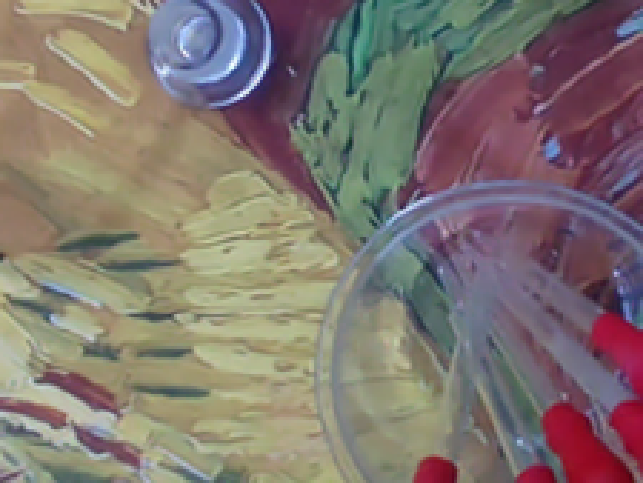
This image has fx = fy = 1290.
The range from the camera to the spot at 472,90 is 38.1 centimeters.
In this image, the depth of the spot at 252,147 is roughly 39.3 centimeters.
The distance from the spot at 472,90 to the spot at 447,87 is 0.8 centimeters.
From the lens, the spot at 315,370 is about 39.1 centimeters away.
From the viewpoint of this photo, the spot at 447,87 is 38.2 centimeters away.
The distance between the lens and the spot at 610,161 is 37.5 centimeters.
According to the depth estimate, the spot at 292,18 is 38.9 centimeters from the camera.
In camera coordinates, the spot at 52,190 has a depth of 40.3 centimeters.
